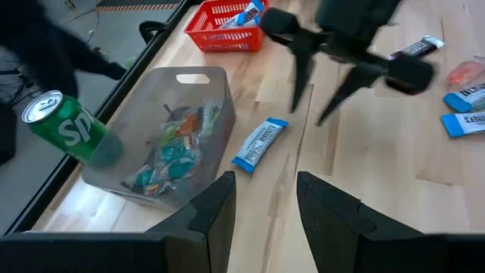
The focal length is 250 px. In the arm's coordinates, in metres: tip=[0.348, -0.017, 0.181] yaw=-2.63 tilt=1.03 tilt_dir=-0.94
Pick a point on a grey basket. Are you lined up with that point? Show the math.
Grey basket: at (167, 130)
Where the gripper would land if lowered straight down: (291, 265)
Error right in the image ≈ -0.167 m
Error up in the image ≈ 0.196 m
Image right, in the arm's axes = (cos(yaw), sin(yaw)) = (cos(-2.63), sin(-2.63)) = (-0.872, -0.490)
Image up, in the arm's axes = (-sin(yaw), cos(yaw)) = (0.490, -0.872)
Move = error right × image right + error up × image up = -0.167 × (-0.872, -0.490) + 0.196 × (0.490, -0.872) = (0.242, -0.089) m
Goal = tip + move = (0.348, -0.017) + (0.242, -0.089) = (0.590, -0.106) m
Distance to move = √(0.242² + (-0.089)²) = 0.258 m
Lined up (within 0.02 m)? 0.258 ≥ 0.02, so no
